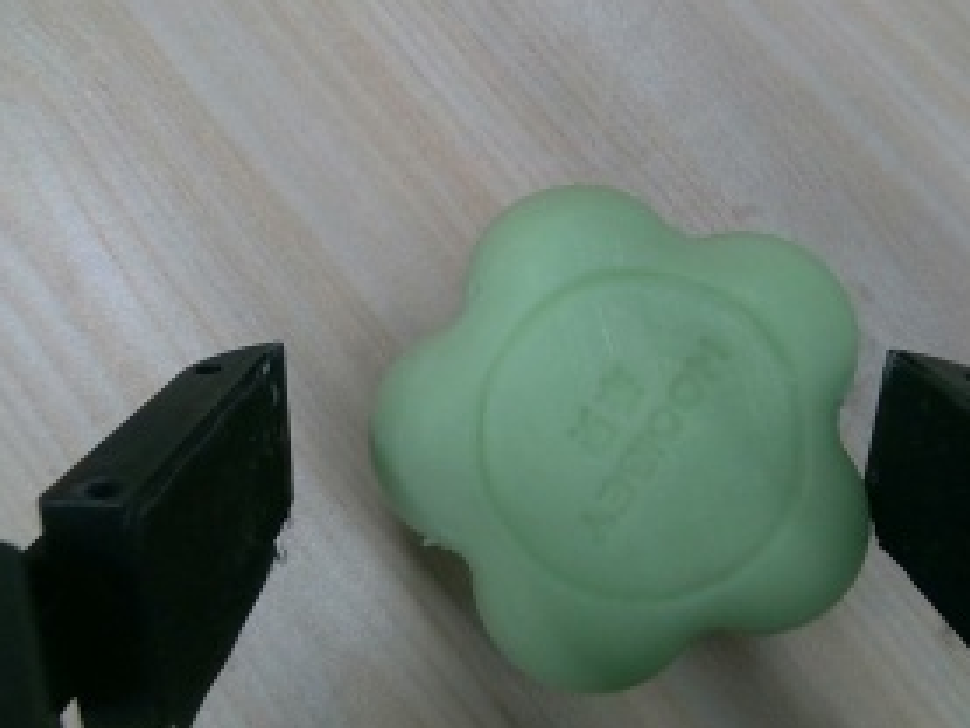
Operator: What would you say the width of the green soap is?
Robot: about 5.6 cm
